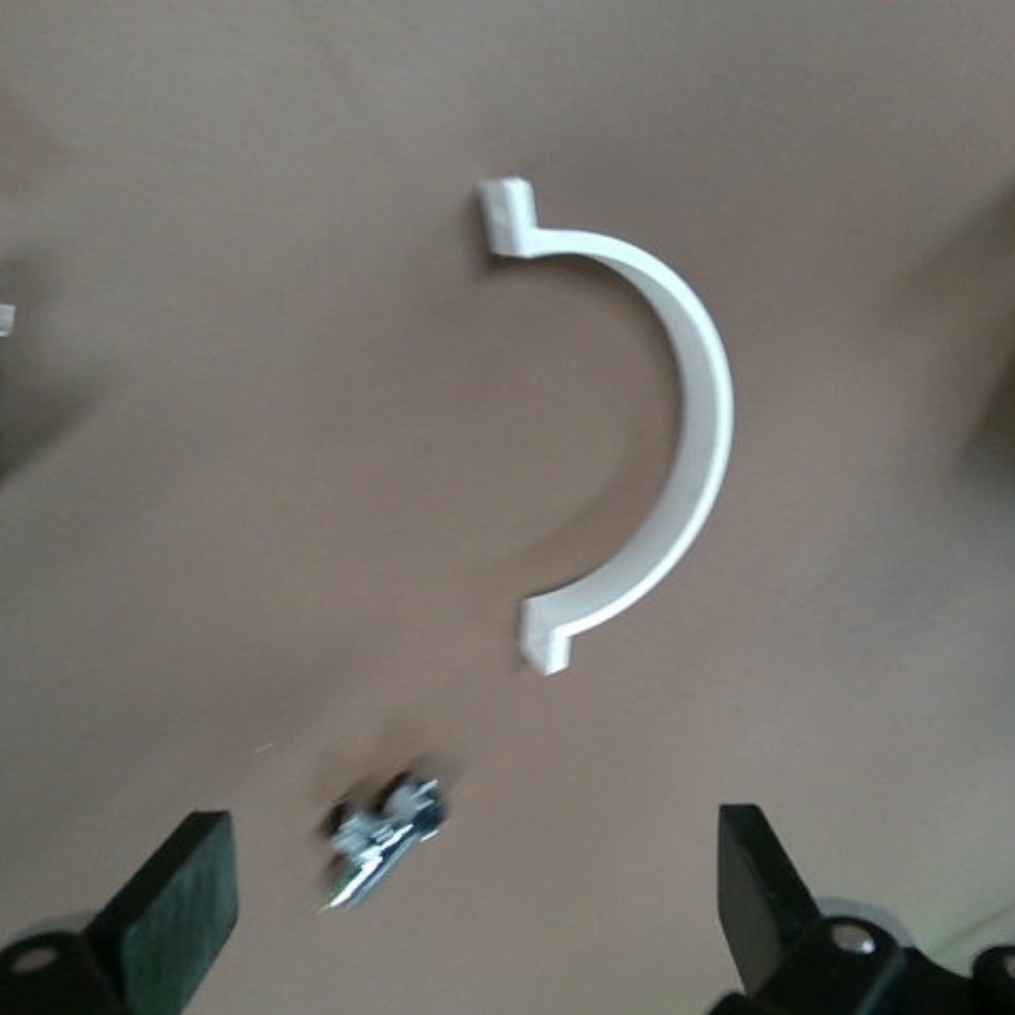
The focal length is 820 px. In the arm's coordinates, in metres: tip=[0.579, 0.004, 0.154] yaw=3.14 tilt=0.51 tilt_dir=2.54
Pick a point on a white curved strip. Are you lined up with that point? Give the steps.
White curved strip: at (557, 614)
Where the gripper would land: (317, 542)
Gap right in the image ≈ 0.092 m
Gap up in the image ≈ -0.046 m
Image right, in the arm's axes = (cos(yaw), sin(yaw)) = (cos(3.14), sin(3.14)) = (-1.000, 0.002)
Image up, in the arm's axes = (-sin(yaw), cos(yaw)) = (-0.002, -1.000)
Move = gap right · image right + gap up · image up = 0.092 · (-1.000, 0.002) + (-0.046) · (-0.002, -1.000) = (-0.092, 0.046) m
Goal = tip + move = (0.579, 0.004) + (-0.092, 0.046) = (0.487, 0.050) m
Length of the move = √((-0.092)² + 0.046²) = 0.103 m
Lined up (within 0.02 m)? 0.103 ≥ 0.02, so no
